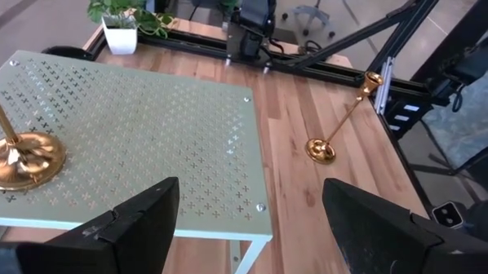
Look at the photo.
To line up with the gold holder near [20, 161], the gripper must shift left.
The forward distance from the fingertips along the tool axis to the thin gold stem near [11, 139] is 11.7 cm.
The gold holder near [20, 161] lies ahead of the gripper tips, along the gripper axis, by 11.5 cm.
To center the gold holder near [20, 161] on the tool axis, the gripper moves 19.3 cm left and 3.3 cm down.
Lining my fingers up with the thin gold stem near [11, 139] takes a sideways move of 19.6 cm left.
